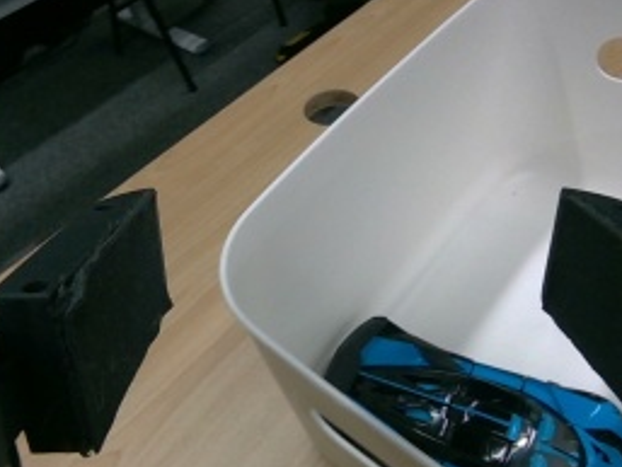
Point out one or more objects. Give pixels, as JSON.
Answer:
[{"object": "blue toy car", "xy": [497, 422]}]

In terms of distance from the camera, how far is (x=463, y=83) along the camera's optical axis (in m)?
0.274

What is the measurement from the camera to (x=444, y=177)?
11.89 inches

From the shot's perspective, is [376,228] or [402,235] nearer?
[376,228]

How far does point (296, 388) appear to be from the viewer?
174mm

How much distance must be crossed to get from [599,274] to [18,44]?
2.225 m

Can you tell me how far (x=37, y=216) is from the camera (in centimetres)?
143.3

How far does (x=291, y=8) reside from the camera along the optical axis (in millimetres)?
1891

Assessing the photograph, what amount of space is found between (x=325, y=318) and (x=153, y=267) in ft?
0.548

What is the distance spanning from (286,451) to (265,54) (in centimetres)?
162.7

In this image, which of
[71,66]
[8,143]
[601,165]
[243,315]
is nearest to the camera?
[243,315]

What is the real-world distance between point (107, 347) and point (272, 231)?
0.119m

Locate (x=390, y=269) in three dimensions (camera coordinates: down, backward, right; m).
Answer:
(0.021, -0.298, 0.045)

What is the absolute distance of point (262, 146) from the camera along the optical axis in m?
0.440

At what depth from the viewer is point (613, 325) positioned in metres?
0.084

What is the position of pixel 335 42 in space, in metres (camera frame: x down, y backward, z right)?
(-0.188, -0.519, 0.024)

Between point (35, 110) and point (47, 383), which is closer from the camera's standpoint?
point (47, 383)

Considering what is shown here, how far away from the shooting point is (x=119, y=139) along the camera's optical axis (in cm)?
158.5
